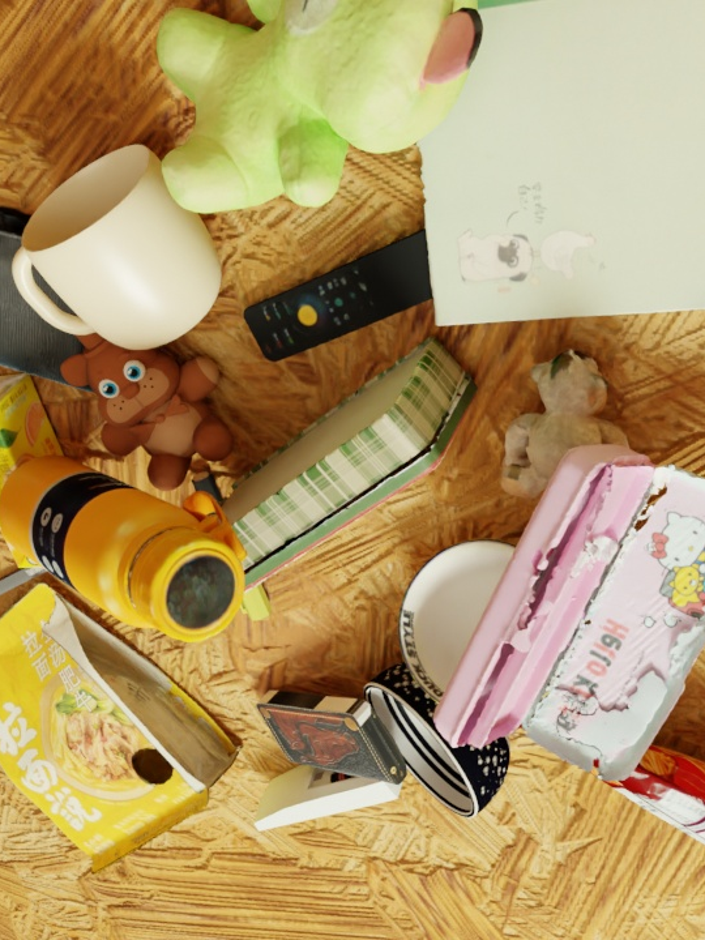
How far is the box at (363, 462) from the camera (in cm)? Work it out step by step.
Endpoints: (238, 541), (468, 375)
True size ≈ 18.1 cm
Size in pixels = √((468 - 238)² + (541 - 375)²) = 284 px
Focal length ≈ 1200 px
Distance = focal length · true size / size in pixels = 1200 · 18.1 / 284 = 76.5 cm
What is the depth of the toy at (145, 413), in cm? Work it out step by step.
Endpoints: (60, 372), (219, 372)
True size ≈ 10.5 cm
Size in pixels = 219 - 60 = 159 px
Distance = focal length · true size / size in pixels = 1200 · 10.5 / 159 = 79.2 cm
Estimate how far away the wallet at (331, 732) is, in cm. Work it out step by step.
Endpoints: (257, 706), (405, 775)
True size ≈ 12.6 cm
Size in pixels = √((405 - 257)² + (775 - 706)²) = 163 px
Distance = focal length · true size / size in pixels = 1200 · 12.6 / 163 = 92.8 cm
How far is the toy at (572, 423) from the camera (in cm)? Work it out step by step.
Endpoints: (501, 486), (616, 424)
True size ≈ 8.0 cm
Size in pixels = √((616 - 501)² + (486 - 424)²) = 131 px
Distance = focal length · true size / size in pixels = 1200 · 8.0 / 131 = 73.3 cm
